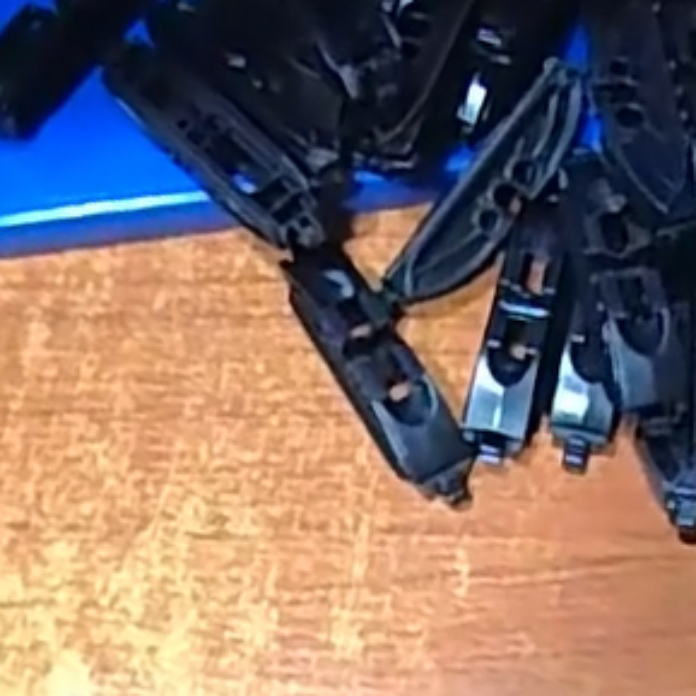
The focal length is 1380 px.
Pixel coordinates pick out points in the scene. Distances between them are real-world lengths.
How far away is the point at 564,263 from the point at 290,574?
0.10 metres

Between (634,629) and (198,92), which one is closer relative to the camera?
(634,629)

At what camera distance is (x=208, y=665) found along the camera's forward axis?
0.33m

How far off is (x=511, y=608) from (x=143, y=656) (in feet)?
0.29

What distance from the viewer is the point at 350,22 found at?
0.34 m

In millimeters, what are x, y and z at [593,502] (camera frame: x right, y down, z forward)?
(61, 39, 343)

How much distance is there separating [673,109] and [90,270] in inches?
6.44

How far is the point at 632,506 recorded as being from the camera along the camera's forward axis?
0.34 metres

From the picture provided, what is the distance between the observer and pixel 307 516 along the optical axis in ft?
1.14

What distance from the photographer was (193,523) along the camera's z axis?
34.9 cm

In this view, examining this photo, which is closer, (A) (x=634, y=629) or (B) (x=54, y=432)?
(A) (x=634, y=629)

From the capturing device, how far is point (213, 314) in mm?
378

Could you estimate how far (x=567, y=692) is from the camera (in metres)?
0.32

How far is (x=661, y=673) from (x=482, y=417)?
0.07 m

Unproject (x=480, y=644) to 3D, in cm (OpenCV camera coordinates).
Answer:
(3.1, 7.0, 32.8)

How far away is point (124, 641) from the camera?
33.6cm

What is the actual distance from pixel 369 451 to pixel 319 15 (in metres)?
0.11

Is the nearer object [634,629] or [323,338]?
[634,629]

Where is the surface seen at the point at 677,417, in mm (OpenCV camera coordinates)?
(79, 17, 328)

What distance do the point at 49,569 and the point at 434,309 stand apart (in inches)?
4.64

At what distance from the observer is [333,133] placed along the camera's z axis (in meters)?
0.36
